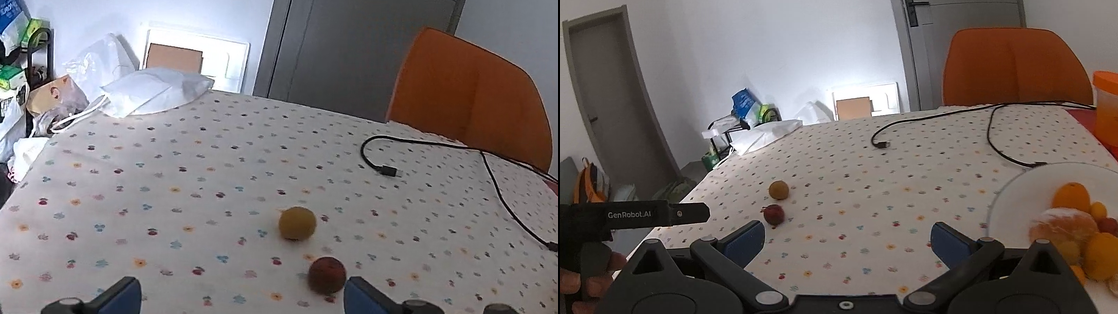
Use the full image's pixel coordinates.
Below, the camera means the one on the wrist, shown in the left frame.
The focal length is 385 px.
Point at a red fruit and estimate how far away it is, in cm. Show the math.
Pixel: (327, 275)
Edge pixels: (320, 295), (333, 257)
Size in the image = √((333 − 320)² + (295 − 257)²) = 40 px
True size ≈ 2.7 cm
Depth = focal length × true size ÷ size in the image = 385 × 2.7 ÷ 40 = 26.0 cm
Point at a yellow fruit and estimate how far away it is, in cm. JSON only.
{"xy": [296, 224], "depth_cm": 28.3}
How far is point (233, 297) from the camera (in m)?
0.235
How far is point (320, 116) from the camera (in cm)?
52.1
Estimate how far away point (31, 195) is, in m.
0.268
